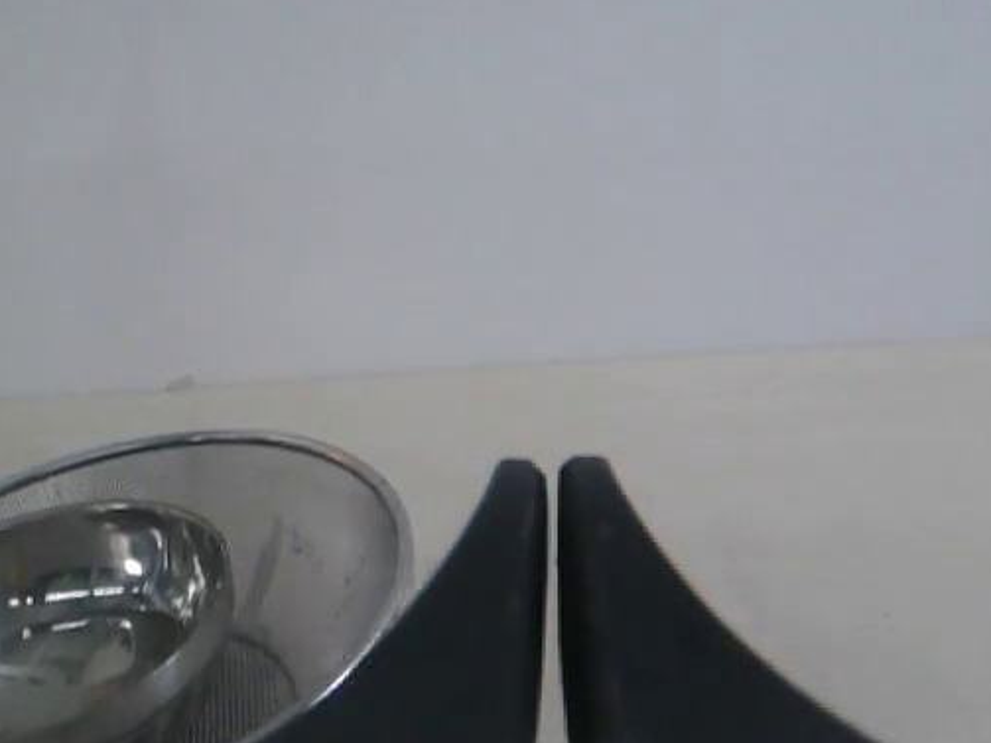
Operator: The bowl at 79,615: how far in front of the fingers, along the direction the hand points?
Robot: 9.1in
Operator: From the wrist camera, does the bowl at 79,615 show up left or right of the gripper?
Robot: left
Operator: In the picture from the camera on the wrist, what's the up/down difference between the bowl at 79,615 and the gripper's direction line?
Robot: 8.2in down
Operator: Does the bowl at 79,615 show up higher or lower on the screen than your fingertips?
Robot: lower
